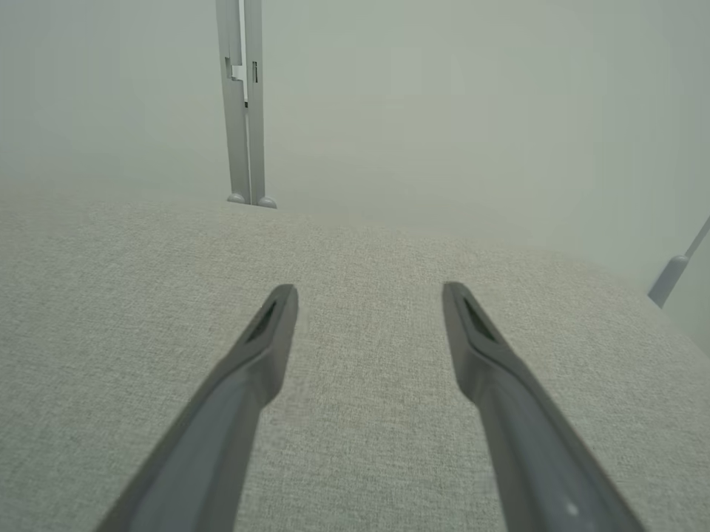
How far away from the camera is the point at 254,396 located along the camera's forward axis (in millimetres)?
78

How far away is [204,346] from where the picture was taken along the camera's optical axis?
9.66 inches

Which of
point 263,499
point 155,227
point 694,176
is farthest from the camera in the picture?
point 694,176

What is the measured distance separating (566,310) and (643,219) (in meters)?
0.618

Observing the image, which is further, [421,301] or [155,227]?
[155,227]

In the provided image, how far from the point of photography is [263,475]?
18.5cm

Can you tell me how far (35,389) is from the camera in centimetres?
20.5

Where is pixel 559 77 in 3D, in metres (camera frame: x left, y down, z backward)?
(-0.367, -0.337, -0.643)

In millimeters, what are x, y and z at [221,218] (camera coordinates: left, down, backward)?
(150, -53, -412)

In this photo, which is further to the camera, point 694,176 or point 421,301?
point 694,176

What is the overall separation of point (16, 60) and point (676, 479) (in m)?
1.116

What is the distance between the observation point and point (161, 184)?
0.799 meters

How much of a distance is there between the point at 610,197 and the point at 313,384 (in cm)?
79.5

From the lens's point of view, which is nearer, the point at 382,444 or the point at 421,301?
the point at 382,444

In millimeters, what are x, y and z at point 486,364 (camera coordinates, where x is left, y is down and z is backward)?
(-28, 21, -79)

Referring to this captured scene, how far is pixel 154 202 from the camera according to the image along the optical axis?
43.3 centimetres

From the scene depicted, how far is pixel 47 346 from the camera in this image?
0.752 feet

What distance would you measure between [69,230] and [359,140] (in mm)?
520

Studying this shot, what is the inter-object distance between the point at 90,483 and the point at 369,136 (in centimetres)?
67.4

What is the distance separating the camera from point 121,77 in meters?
0.693

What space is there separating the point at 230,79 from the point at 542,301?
0.658m

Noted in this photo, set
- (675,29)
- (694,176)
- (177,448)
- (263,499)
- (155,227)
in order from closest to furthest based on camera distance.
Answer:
1. (177,448)
2. (263,499)
3. (155,227)
4. (675,29)
5. (694,176)

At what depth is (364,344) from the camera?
265 mm
